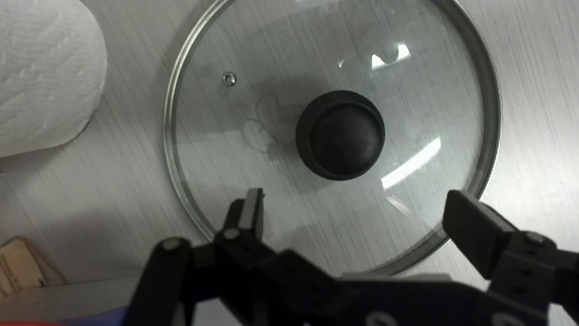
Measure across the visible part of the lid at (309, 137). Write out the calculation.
True size: about 25.2 cm
Edges: (165, 137), (498, 137)
Size in the image = 498 - 165 = 333 px
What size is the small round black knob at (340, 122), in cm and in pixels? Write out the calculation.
True size: about 5.5 cm
Edges: (340, 90), (340, 179)
Size in the image = 179 - 90 = 89 px
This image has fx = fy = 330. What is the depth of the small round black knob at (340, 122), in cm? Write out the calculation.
Distance = focal length * true size / size in the image = 330 * 5.5 / 89 = 20.4 cm
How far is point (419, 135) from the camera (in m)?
0.255
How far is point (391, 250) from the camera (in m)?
0.270
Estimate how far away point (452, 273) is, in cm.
27.4
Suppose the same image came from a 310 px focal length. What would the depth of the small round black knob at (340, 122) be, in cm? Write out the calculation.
Distance = focal length * true size / size in the image = 310 * 5.5 / 89 = 19.2 cm
